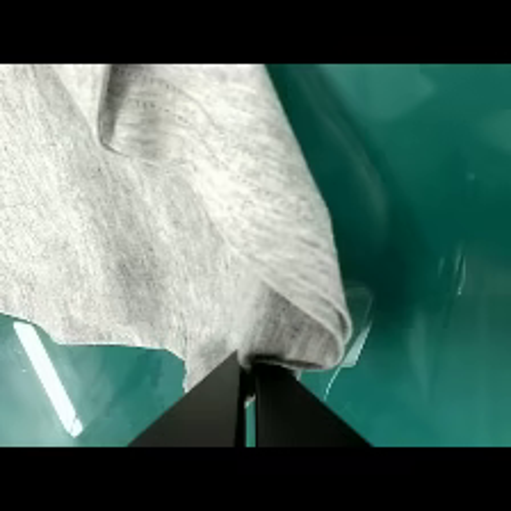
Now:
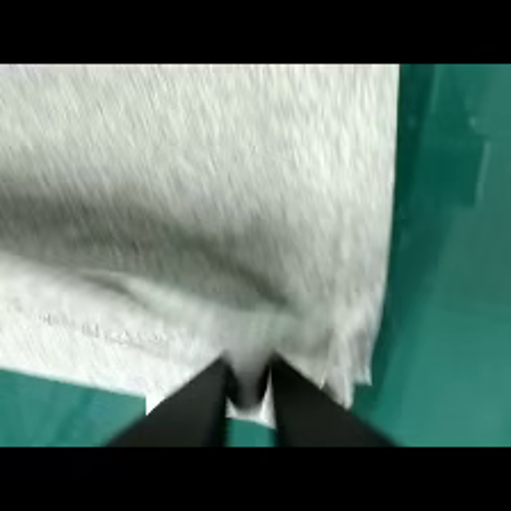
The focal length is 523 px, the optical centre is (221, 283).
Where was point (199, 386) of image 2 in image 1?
on the gripper
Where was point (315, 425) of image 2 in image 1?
on the gripper
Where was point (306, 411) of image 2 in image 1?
on the gripper
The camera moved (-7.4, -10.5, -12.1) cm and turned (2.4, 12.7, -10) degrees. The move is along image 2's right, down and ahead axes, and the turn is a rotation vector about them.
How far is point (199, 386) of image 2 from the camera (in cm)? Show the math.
Match in image 1: it moves with the camera, so can't triangulate
Depth by eye ≈ 13.5 cm
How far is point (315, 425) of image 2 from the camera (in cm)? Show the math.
Match in image 1: it moves with the camera, so can't triangulate
Depth by eye ≈ 11.3 cm
